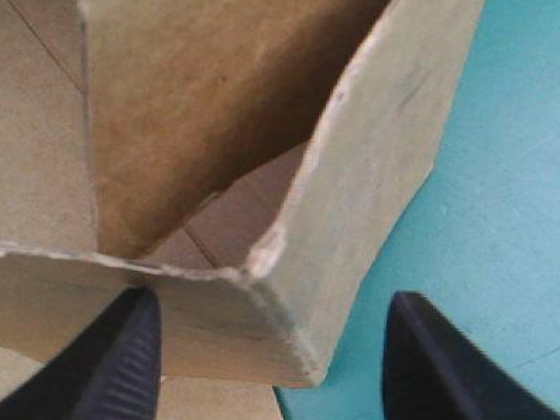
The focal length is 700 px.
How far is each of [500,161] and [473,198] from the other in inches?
0.74

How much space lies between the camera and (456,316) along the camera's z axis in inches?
11.09

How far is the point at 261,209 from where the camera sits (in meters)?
0.296

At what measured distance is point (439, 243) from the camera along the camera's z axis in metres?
0.287

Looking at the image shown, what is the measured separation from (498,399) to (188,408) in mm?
222

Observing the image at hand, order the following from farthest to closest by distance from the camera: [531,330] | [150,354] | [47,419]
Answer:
[531,330] > [150,354] > [47,419]

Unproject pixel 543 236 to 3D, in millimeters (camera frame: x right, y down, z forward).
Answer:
(104, 10, 281)

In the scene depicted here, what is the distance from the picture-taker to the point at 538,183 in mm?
285

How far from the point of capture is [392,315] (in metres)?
0.115

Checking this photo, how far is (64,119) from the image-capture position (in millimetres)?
321

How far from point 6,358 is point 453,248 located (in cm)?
19.8

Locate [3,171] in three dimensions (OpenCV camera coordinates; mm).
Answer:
(-129, -18, 322)

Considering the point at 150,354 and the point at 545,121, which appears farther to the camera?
the point at 545,121

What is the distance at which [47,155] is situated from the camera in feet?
1.048

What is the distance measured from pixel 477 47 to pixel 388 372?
0.216 meters

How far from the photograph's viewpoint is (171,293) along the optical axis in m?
0.123
